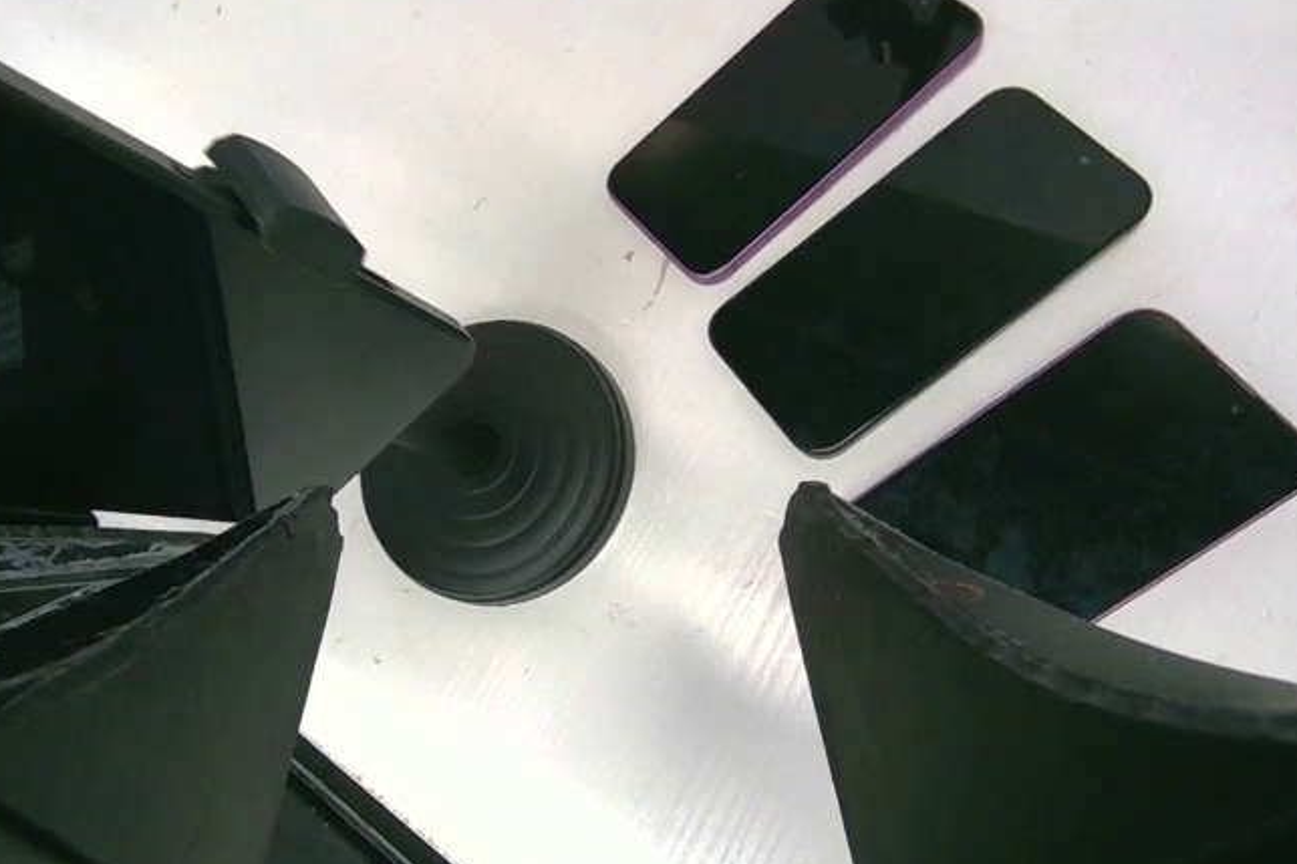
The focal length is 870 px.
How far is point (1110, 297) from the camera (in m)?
0.291
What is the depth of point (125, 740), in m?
0.077
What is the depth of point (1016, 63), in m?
0.326
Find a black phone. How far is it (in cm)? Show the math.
Location: (1124, 462)
Opposite edges: (1022, 387), (1156, 581)
Span in the image = √((1156 − 1022)² + (581 − 387)²) = 236 px
Actual span ≈ 6.9 cm
Depth = focal length × actual span ÷ span in the image = 870 × 6.9 ÷ 236 = 25.4 cm
